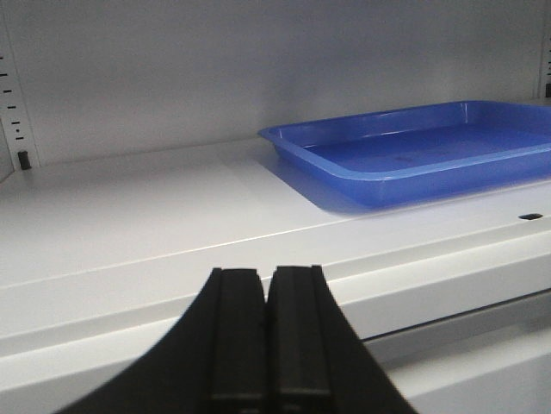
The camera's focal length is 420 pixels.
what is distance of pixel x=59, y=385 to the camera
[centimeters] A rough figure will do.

19 cm.

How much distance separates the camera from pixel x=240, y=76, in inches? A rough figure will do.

The depth is 24 in.

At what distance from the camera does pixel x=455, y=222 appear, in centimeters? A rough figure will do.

29 cm.

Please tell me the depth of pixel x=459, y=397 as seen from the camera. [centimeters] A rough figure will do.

Roughly 26 cm.

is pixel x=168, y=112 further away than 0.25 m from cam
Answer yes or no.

Yes

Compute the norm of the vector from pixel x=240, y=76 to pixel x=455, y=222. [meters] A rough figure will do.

About 0.41 m, straight-line.

